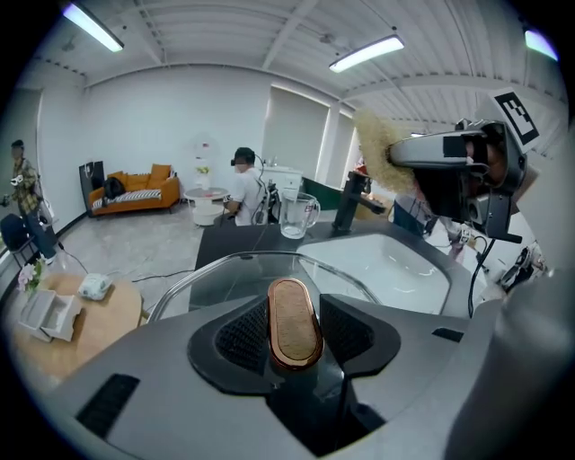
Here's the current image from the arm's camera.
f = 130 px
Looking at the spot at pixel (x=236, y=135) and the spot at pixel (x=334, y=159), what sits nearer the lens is the spot at pixel (x=236, y=135).
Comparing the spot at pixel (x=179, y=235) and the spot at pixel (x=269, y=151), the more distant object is the spot at pixel (x=269, y=151).
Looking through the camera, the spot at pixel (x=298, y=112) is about 2.42 meters away.
